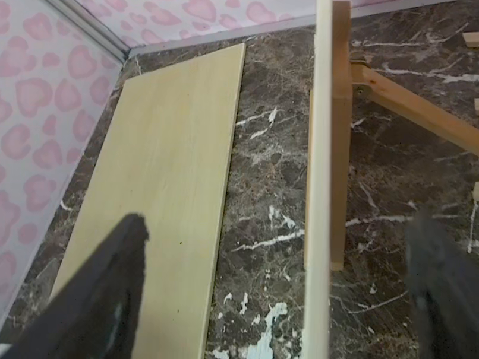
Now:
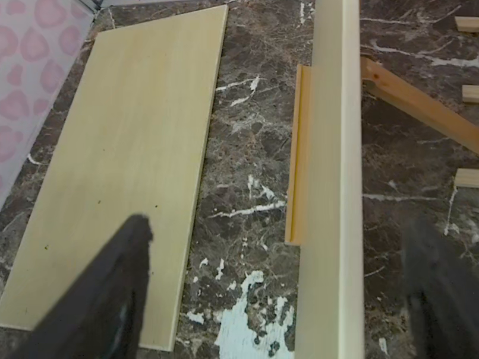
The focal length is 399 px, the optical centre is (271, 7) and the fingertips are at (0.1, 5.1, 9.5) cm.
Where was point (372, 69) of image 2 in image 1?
[368, 76]
